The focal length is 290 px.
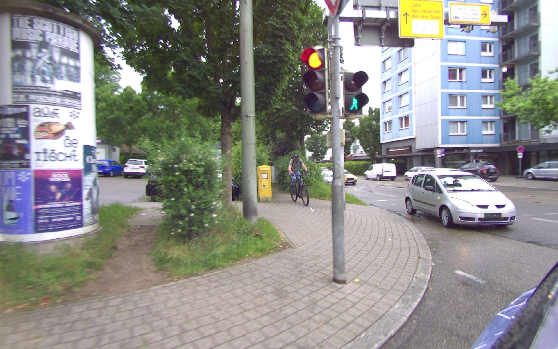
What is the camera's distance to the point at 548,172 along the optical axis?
24648 mm

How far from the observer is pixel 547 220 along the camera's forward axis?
26.8 feet

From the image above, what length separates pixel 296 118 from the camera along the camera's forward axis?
1581 cm

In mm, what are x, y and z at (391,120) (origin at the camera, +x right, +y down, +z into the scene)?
(15696, -6628, 38943)

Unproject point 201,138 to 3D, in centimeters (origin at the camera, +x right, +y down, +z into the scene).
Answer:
(-116, -50, 457)

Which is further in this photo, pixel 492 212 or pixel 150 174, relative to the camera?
pixel 492 212

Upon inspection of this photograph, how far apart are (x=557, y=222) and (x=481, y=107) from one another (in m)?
28.4

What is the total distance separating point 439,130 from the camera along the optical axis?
99.5ft

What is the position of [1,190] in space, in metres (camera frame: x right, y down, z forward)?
(-3.82, 0.26, 4.02)

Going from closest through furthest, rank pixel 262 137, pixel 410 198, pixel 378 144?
pixel 410 198 → pixel 262 137 → pixel 378 144

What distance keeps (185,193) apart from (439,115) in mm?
32447

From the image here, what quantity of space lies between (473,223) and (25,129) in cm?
951

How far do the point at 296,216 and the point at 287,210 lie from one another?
1030 millimetres

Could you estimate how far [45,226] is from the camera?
13.0 ft

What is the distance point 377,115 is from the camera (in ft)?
134

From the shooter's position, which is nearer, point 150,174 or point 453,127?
point 150,174

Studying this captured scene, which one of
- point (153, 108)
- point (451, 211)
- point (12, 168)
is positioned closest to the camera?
point (12, 168)

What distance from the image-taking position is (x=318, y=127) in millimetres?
16027

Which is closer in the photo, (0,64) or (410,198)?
(0,64)

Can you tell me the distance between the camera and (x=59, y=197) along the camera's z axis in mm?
4091

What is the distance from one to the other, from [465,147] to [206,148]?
35.9 meters

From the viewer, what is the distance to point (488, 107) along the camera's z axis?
31.1 metres

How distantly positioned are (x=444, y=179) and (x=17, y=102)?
11650 mm
